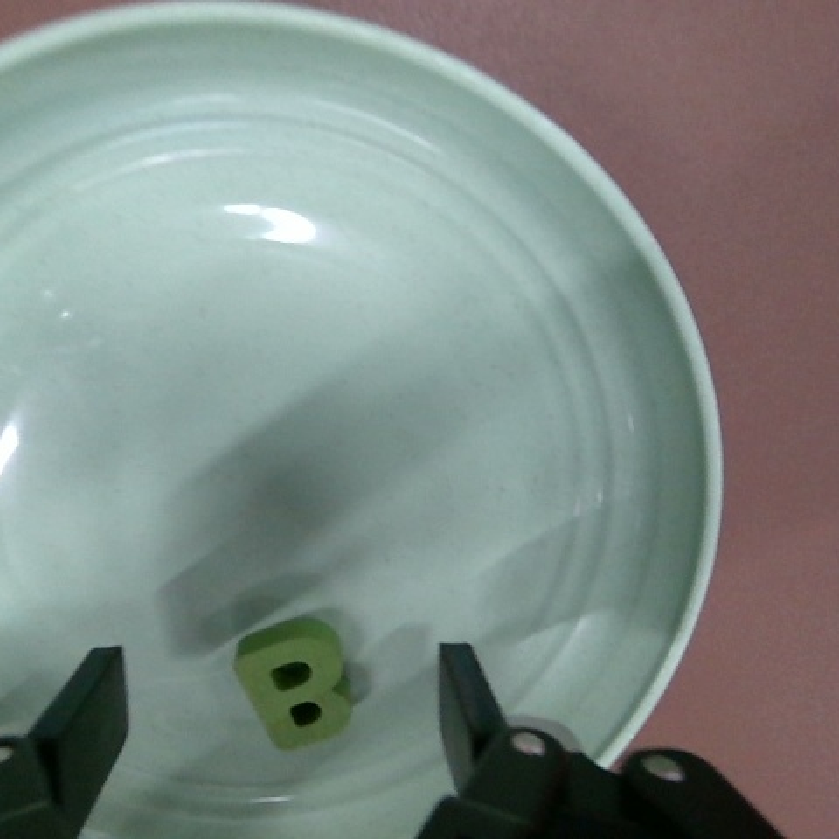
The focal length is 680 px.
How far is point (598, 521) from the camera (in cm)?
15.3
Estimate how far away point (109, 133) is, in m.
0.13
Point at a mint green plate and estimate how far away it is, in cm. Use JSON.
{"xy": [203, 324], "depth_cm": 14.6}
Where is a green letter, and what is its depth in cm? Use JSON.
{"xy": [289, 663], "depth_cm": 16.1}
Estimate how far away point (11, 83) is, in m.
0.12
